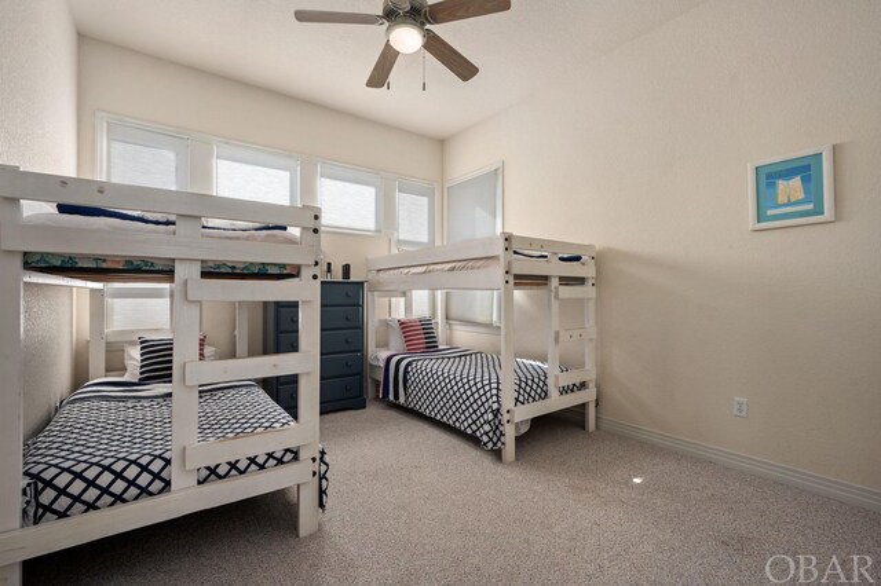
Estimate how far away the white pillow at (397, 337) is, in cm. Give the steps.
Endpoints: (394, 318), (397, 352)
Physical size ≈ 32.8 cm
Size in pixels = √((397 - 394)² + (352 - 318)²) = 34 px
Focal length ≈ 400 px
Distance = focal length × physical size / size in pixels = 400 × 32.8 / 34 = 385.9 cm
